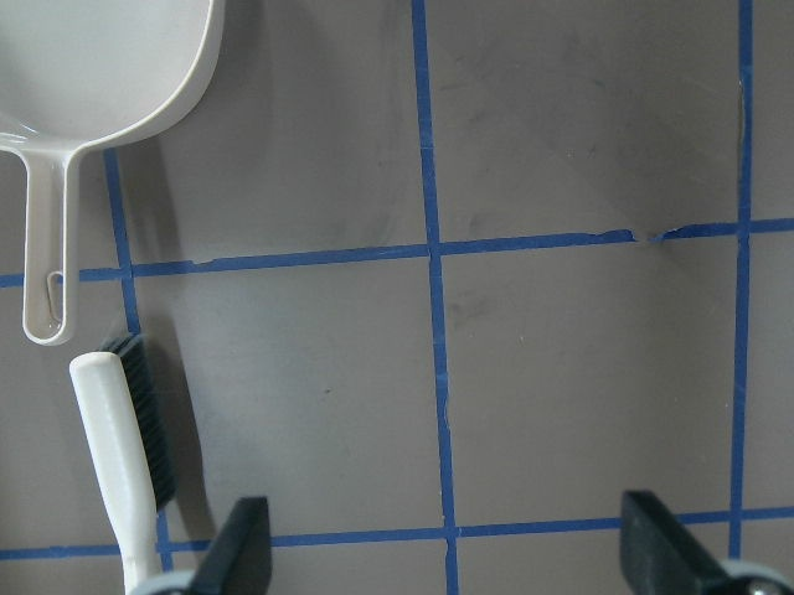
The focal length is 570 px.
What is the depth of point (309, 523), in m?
0.484
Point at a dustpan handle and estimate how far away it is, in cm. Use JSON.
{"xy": [53, 172], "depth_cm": 38.7}
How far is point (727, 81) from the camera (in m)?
0.420
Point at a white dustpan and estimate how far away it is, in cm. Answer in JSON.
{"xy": [101, 73], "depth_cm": 42.9}
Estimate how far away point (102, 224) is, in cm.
44.7
